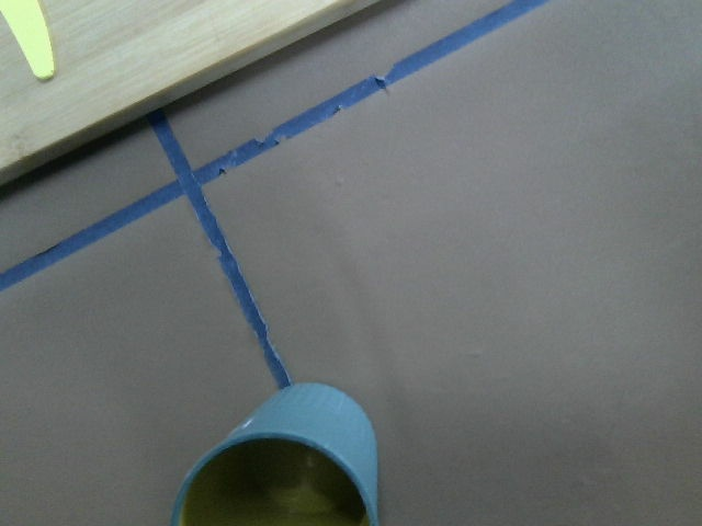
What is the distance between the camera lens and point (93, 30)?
11.34 inches

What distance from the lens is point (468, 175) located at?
29.0 cm

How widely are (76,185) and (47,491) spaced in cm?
18.5

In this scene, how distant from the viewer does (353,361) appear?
0.962 ft

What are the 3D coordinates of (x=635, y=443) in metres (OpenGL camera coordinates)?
(0.158, -0.101, -0.282)

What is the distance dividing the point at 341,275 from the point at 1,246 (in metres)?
0.207

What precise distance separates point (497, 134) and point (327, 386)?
0.174m

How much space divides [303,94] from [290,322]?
0.133 meters

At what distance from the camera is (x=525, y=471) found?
0.937 ft

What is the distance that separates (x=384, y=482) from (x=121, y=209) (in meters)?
0.222

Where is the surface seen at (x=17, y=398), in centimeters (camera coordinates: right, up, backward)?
(-20.2, -8.3, -30.5)

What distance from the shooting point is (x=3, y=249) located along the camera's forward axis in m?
0.306

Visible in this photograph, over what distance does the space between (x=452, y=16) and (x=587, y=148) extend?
108 mm

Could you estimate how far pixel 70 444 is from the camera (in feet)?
0.993

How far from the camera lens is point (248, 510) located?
0.273 meters

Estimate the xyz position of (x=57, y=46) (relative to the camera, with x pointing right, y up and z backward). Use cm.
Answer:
(-16.9, 12.3, -28.9)

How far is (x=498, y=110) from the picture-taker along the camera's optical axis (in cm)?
28.9

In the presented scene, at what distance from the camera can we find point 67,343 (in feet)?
0.994

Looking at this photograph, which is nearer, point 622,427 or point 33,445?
point 622,427
